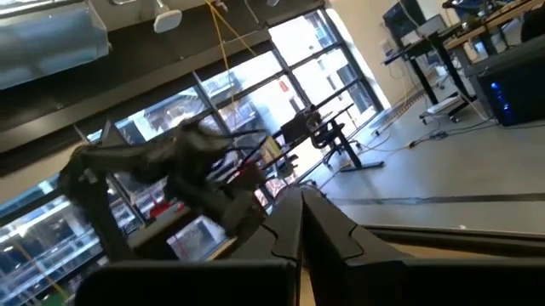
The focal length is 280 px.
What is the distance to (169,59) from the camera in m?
3.534

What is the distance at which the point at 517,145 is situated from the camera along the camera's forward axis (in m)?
2.075

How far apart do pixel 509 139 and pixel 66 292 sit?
449.0 centimetres

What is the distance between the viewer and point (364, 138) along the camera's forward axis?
4361 mm

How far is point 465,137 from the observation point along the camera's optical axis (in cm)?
267.2

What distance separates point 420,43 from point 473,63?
0.671 metres

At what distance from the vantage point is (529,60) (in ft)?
6.794

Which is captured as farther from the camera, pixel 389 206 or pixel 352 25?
pixel 352 25

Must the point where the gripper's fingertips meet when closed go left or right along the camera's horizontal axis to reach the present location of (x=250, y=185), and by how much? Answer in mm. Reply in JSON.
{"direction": "left", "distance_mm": 52}

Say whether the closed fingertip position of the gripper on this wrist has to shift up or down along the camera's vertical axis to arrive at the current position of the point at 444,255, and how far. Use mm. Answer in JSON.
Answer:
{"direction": "down", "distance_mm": 114}

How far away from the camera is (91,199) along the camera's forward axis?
0.563 m

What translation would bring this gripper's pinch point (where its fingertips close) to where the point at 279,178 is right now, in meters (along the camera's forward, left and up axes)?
(3.330, -0.021, -0.285)

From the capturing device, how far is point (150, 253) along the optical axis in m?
1.106

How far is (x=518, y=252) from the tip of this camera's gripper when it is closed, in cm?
32.9

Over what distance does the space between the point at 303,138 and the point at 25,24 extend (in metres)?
2.600

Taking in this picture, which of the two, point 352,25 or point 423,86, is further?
point 352,25

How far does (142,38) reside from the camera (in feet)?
11.205

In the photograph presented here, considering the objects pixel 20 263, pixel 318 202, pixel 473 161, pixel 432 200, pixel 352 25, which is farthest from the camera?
pixel 352 25

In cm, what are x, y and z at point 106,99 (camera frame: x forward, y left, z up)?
(316.8, 198.4, 62.5)

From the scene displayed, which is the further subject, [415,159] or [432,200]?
[415,159]

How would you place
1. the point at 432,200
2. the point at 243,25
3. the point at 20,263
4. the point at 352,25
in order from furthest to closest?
the point at 352,25
the point at 243,25
the point at 20,263
the point at 432,200

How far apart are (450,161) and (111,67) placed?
3.743 metres

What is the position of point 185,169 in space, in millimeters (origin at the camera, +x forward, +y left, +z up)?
(387, 129, -22)

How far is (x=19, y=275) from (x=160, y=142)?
3662mm

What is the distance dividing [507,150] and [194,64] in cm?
347.0

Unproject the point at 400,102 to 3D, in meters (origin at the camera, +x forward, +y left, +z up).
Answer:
(4.813, -2.161, 0.900)

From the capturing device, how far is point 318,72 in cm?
466.5
